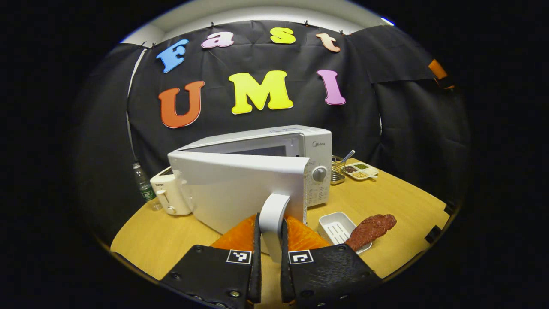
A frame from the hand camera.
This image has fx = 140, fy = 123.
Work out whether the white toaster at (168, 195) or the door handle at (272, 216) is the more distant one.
The white toaster lies farther out.
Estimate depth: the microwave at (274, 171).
4.9 inches from the camera.
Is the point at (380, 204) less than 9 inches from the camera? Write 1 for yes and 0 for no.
0
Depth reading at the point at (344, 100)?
Roughly 29.3 inches from the viewpoint.
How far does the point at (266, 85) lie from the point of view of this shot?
Somewhere near 26.6 inches.
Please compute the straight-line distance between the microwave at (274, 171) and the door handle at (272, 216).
Just about 1.8 inches.
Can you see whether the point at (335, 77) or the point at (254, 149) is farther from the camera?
The point at (335, 77), by depth.
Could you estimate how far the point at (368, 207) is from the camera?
The camera is 12.3 inches from the point at (368, 207).
